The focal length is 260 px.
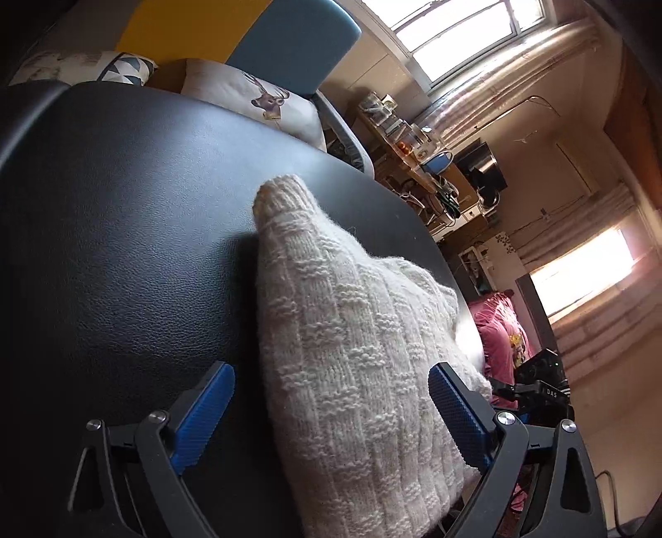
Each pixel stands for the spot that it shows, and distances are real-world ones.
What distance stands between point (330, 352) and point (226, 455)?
92mm

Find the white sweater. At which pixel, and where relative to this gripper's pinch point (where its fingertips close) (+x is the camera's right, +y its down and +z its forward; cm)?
[363,355], offset (1.8, 0.0, 0.1)

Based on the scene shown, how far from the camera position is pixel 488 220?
2478mm

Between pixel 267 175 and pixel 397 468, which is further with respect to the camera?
pixel 267 175

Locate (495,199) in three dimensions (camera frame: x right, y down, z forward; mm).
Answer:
(1640, -900, 2023)

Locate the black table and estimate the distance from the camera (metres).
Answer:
(124, 231), 0.133 metres

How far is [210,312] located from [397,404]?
13.2 centimetres

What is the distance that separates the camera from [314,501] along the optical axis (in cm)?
10.0

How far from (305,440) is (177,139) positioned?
293 millimetres

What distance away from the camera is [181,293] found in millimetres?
150

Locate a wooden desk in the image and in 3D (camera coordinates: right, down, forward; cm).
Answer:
(397,154), at (29.7, -60.3, 98.8)

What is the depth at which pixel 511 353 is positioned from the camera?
2.810 feet

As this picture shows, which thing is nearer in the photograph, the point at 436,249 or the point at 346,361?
the point at 346,361

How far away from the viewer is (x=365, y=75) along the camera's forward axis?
99.2 cm

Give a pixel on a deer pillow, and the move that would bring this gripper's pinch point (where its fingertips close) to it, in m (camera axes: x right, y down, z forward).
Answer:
(256,104), offset (-0.203, -0.544, 0.408)

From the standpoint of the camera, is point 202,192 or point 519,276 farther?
point 519,276

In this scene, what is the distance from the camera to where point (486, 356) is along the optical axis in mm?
824

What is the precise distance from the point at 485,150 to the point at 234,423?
2647 millimetres

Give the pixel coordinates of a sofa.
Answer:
(289,46)

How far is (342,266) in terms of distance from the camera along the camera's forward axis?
0.15 metres

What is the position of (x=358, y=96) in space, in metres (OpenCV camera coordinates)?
(0.159, -1.079, 1.113)

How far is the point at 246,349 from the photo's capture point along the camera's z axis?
0.17 meters

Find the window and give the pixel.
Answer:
(475, 37)
